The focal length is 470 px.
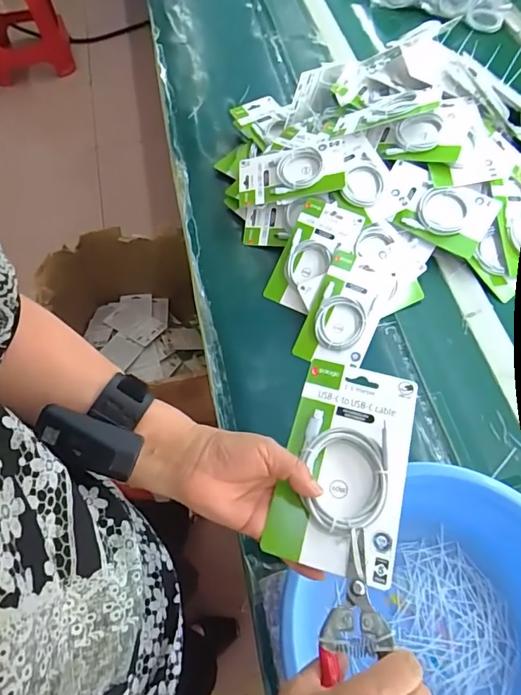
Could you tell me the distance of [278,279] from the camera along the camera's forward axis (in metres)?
0.775

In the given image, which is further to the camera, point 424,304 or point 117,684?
point 424,304

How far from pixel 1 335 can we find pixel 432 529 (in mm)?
523

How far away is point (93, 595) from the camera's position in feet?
0.872

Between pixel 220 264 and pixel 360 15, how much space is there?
104.7 cm

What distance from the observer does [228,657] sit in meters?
1.139

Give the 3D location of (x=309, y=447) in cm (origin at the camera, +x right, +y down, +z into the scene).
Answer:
(4.1, 8.4, 39.2)

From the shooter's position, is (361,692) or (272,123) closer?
(361,692)

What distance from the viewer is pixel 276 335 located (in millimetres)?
730

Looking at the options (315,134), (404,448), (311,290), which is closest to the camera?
(404,448)

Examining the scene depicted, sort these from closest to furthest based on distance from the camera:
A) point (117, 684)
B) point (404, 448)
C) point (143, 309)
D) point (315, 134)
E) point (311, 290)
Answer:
point (117, 684)
point (404, 448)
point (311, 290)
point (315, 134)
point (143, 309)

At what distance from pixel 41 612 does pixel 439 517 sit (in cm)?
50.5

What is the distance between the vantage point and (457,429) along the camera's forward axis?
0.647 meters

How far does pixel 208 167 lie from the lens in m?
0.933

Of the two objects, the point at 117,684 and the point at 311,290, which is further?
the point at 311,290

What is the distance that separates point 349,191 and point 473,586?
1.947ft

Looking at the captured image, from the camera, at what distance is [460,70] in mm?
903

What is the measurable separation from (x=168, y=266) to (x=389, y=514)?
118.0cm

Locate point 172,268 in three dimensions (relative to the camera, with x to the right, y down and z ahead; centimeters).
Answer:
(-26.8, -24.0, 142.9)

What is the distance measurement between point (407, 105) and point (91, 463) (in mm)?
772

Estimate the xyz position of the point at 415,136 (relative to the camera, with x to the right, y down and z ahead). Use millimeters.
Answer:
(264, -358, 793)

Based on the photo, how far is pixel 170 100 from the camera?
1.040m

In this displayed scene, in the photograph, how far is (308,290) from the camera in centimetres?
73.5
